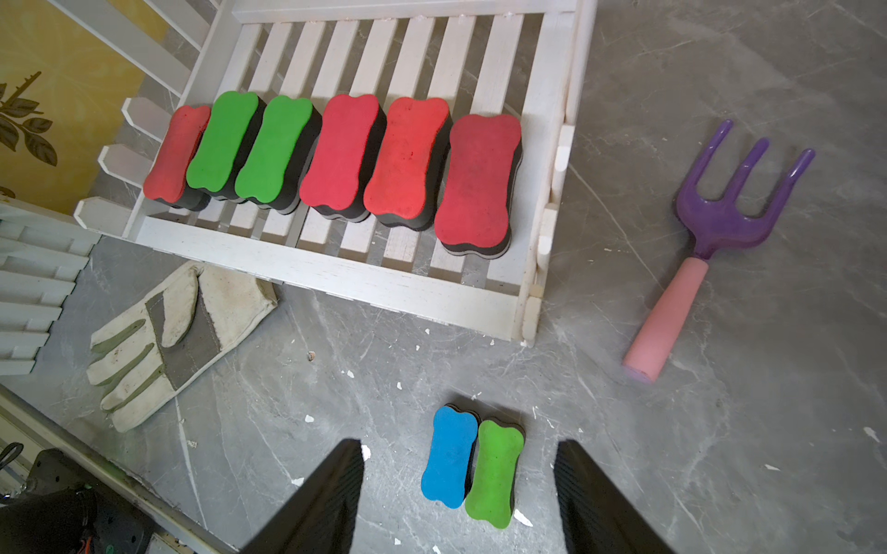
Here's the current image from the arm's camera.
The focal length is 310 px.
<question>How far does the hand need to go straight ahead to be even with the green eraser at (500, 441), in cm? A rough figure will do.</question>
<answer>11 centimetres or so.</answer>
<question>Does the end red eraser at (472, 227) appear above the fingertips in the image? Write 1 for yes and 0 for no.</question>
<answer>1.</answer>
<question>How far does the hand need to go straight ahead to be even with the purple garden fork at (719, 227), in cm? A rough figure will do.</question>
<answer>19 centimetres or so.</answer>
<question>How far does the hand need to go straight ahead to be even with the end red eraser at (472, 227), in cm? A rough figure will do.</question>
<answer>9 centimetres or so.</answer>
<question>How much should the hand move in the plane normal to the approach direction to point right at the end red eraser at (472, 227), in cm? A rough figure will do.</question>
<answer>You'd move 1 centimetre to the right and 4 centimetres up.</answer>
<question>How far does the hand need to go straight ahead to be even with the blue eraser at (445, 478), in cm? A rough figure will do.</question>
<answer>10 centimetres or so.</answer>
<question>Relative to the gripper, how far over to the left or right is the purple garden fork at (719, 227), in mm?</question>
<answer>It's 221 millimetres to the right.</answer>
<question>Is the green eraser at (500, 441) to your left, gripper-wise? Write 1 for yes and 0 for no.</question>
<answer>0</answer>
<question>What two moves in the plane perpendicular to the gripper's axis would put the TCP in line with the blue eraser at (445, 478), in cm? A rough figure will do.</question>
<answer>The in-plane displacement from the gripper axis to the blue eraser at (445, 478) amounts to 1 centimetre to the left and 17 centimetres down.</answer>
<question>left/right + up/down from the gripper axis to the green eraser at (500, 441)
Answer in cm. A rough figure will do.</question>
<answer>Aligning the claw with the green eraser at (500, 441) in the gripper frame takes 4 centimetres to the right and 14 centimetres down.</answer>
